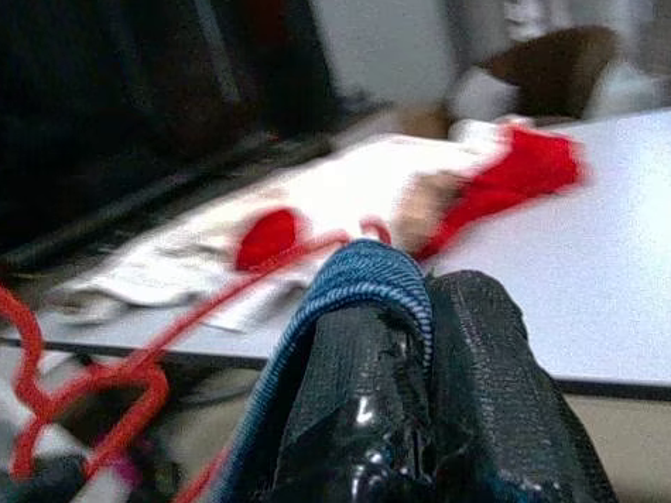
How far off is the blue cloth @ (362,279) from whoever took this picture? Report lengths in mm.
81
What's the spatial distance between point (440,465) and the blue cloth @ (362,279)? Report lengths in mm.
28
What's the range from the camera to point (428,327)? Report lengths in mm.
78
